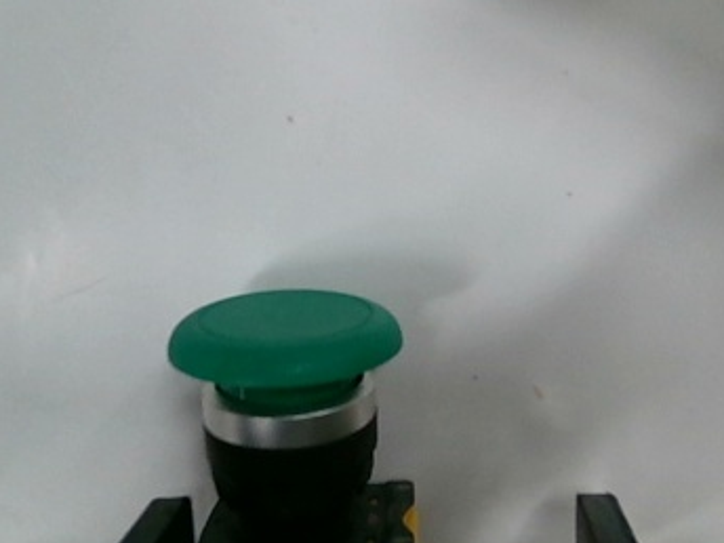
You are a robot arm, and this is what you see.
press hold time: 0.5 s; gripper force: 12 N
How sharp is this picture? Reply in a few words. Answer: Slightly soft and grainy
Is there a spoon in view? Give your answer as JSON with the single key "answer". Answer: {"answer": "no"}
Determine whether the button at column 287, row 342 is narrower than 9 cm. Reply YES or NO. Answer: YES
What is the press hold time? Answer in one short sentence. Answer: The press hold time is 0.5 s.
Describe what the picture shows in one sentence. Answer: A green mushroom-shaped push button with a silver collar and a black body stands against a plain whitish surface, with dark gripper tips at the bottom edge.
